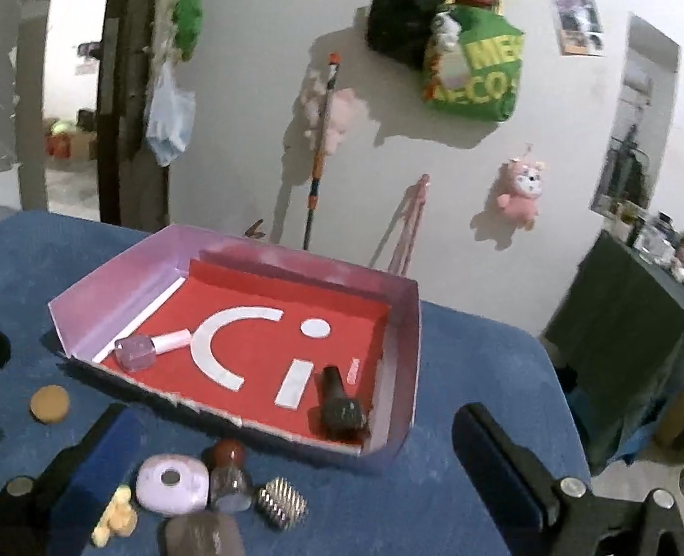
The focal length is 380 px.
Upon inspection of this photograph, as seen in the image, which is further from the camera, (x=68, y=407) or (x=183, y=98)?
(x=183, y=98)

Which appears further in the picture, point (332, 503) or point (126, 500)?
point (332, 503)

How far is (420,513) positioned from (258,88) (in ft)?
4.765

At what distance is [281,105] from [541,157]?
1000mm

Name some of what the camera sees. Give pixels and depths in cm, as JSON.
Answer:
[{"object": "doorway", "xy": [77, 103], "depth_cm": 342.7}, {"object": "black nail polish bottle", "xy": [340, 410], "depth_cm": 30.0}, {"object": "lilac rounded box", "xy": [173, 482], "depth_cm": 20.5}, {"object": "brownish block", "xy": [204, 546], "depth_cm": 17.7}, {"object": "purple nail polish bottle", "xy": [135, 351], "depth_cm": 30.4}, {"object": "red-capped small bottle", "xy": [228, 472], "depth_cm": 22.5}]

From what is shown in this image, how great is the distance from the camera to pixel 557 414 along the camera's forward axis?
372 millimetres

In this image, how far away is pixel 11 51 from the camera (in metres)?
0.509

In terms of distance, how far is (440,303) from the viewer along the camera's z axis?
61.84 inches

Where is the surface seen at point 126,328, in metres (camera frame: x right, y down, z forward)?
(-0.230, 0.053, 0.358)

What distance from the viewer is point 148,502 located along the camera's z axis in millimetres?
192

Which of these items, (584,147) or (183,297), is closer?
(183,297)

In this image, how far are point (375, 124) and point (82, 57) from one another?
13.783 feet

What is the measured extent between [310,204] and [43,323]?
3.473 ft

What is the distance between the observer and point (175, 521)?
18.7cm

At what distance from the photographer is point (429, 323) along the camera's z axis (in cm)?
48.9

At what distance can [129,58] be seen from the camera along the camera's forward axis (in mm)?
666

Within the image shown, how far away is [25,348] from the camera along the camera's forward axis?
289mm

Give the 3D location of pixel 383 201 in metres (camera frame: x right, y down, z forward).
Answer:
(0.161, -0.291, 1.434)
